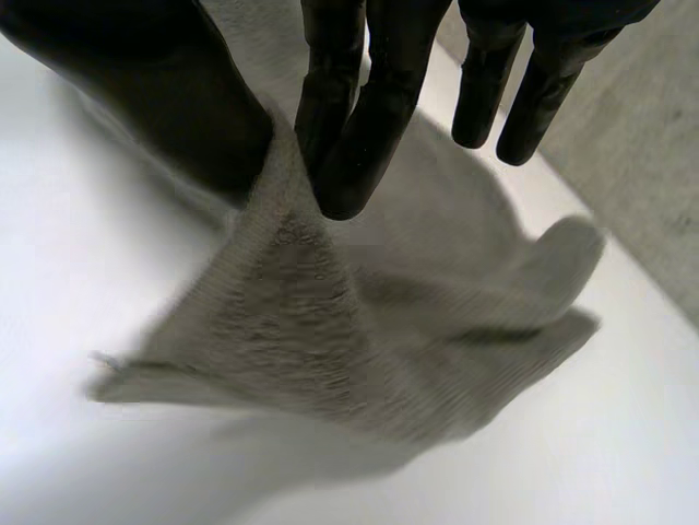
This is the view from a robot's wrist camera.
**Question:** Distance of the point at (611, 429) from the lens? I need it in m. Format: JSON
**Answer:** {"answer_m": 0.381}

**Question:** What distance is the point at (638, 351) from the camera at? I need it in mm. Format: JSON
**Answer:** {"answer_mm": 452}

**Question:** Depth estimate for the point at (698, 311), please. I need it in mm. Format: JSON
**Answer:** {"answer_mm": 543}

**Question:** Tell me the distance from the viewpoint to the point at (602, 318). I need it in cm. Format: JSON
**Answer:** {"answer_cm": 45.3}

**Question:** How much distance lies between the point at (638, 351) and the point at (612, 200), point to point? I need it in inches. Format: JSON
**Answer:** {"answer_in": 9.5}

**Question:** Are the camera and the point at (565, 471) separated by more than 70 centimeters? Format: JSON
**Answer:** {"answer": false}

